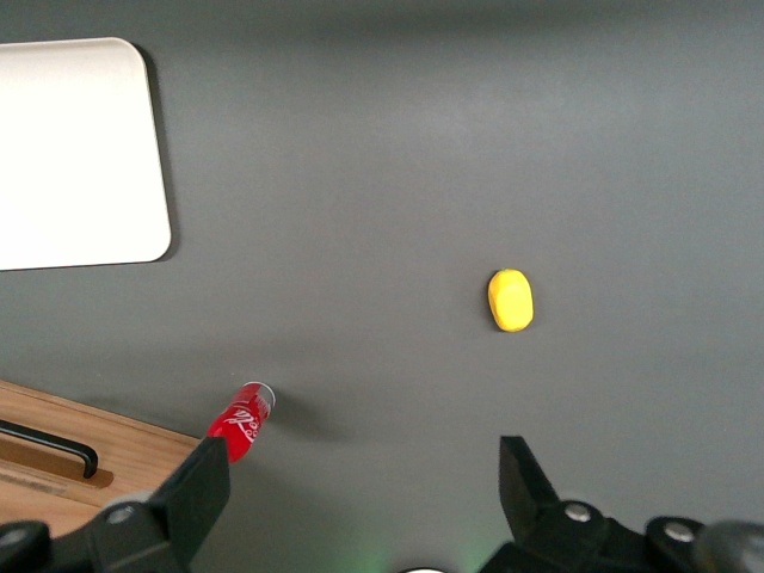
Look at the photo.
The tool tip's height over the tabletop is 456mm.
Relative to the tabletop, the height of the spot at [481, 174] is 0mm.
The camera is 596mm above the tabletop.
